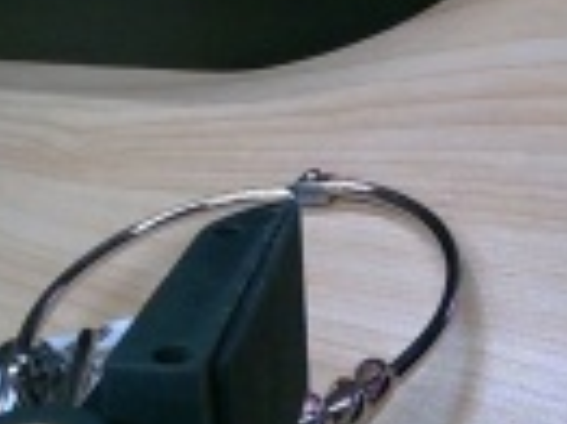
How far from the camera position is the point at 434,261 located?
0.631ft

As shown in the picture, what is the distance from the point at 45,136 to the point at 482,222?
15.6 centimetres

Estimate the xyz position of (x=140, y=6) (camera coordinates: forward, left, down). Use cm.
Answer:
(27.8, 3.9, -5.8)

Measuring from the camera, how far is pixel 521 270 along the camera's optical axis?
0.181 meters

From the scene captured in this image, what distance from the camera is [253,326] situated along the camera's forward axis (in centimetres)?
8.5

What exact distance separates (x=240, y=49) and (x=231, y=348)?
0.203 meters

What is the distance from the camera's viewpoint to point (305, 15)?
25.9cm

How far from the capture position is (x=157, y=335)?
8.0 centimetres

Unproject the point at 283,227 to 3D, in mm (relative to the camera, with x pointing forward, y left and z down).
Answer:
(104, 0, 2)

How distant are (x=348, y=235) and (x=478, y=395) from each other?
0.056 metres

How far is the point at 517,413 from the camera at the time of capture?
0.519ft

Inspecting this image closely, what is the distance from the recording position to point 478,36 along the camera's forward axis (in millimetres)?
243

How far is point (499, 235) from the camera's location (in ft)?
0.622

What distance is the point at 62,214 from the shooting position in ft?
0.871

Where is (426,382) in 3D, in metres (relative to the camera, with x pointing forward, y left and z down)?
(0.172, -0.027, 0.032)

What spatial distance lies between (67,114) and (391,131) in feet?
0.385

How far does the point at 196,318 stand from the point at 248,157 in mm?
167

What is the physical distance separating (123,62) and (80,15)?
0.063 ft
